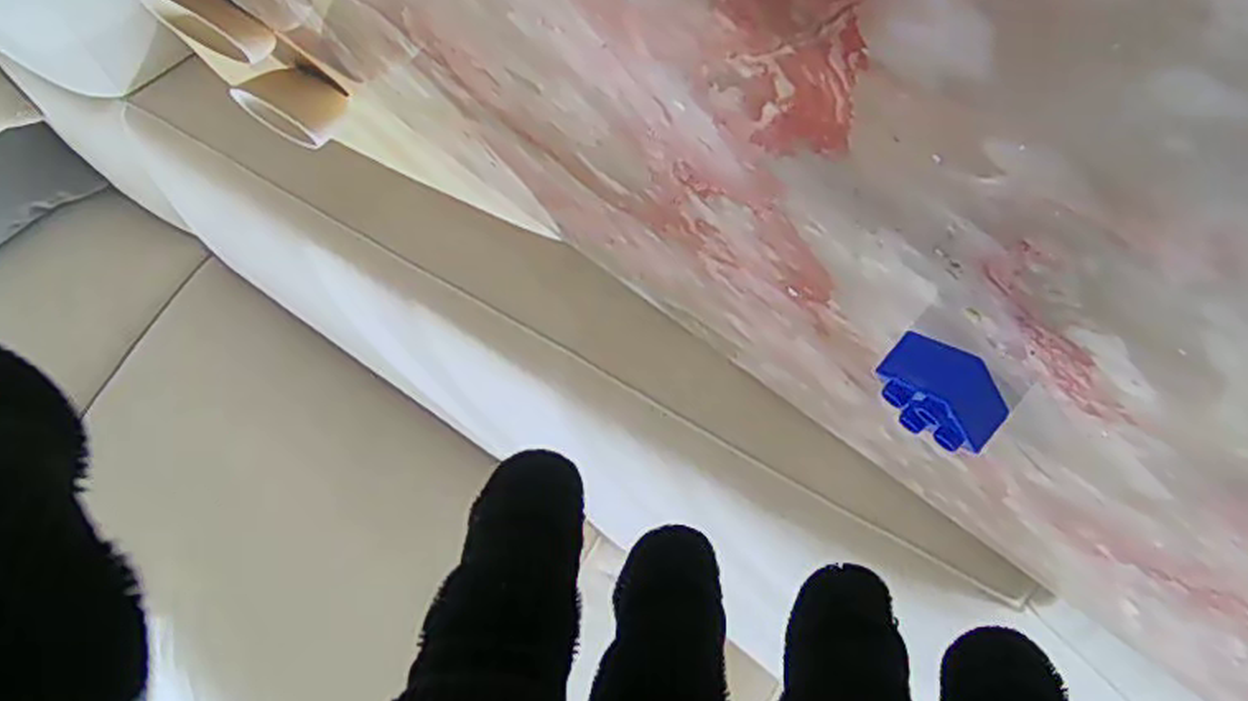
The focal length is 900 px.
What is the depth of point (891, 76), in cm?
19.9
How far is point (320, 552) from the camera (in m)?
0.535
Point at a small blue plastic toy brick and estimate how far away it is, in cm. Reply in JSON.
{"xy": [934, 377], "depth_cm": 28.7}
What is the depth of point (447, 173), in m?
0.601
